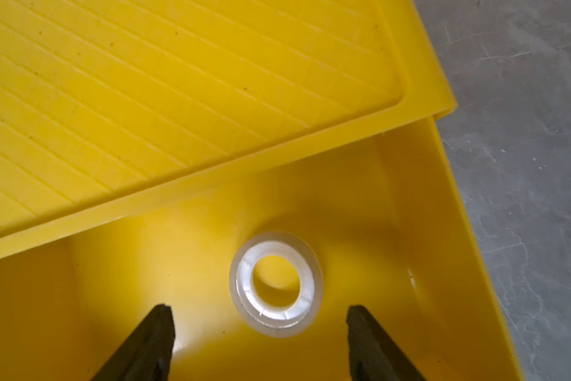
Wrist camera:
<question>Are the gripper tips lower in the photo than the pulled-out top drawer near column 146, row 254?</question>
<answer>Yes</answer>
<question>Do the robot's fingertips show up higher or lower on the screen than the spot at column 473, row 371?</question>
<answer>Higher</answer>
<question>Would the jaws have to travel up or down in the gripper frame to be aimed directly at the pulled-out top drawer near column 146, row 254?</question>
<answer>Down</answer>
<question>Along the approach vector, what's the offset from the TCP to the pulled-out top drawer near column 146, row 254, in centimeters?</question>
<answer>Roughly 5.8 centimeters</answer>
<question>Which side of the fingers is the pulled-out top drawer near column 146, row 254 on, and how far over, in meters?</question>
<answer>0.062 meters left</answer>
